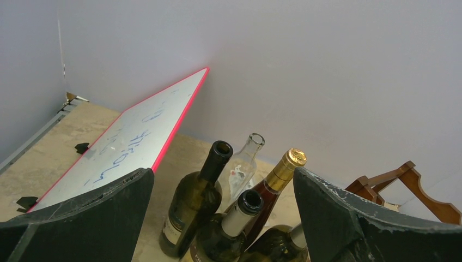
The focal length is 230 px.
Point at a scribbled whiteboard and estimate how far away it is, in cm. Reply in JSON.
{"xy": [129, 148], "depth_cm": 38.3}
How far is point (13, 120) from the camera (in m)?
0.50
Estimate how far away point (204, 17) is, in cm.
49.6
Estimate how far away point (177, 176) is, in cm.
59.6
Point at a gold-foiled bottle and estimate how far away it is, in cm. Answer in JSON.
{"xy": [272, 185], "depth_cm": 32.9}
